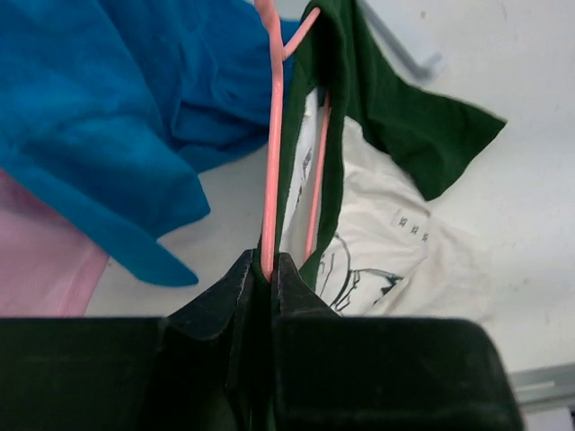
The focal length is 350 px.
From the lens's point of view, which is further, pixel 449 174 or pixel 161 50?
pixel 449 174

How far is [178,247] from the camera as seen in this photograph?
449 millimetres

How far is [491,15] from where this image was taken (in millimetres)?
487

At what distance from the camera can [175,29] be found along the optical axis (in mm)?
395

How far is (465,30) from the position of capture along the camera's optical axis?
1.589 feet

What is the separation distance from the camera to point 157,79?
36.4 cm

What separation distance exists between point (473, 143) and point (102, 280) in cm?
48.2

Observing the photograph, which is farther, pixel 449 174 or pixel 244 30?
pixel 244 30

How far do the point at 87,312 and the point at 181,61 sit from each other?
32.9cm

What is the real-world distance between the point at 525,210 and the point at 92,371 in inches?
21.42

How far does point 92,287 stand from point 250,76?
335 millimetres

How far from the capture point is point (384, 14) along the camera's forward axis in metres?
0.46

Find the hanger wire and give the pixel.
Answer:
(274,135)

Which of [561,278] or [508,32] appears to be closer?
[561,278]

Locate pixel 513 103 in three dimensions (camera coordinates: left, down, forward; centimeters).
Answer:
(-31.6, -15.6, 47.4)

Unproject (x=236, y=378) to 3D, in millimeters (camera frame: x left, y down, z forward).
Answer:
(9, 33, 72)

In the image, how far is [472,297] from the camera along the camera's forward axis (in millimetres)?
444

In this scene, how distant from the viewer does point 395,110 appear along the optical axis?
15.41 inches
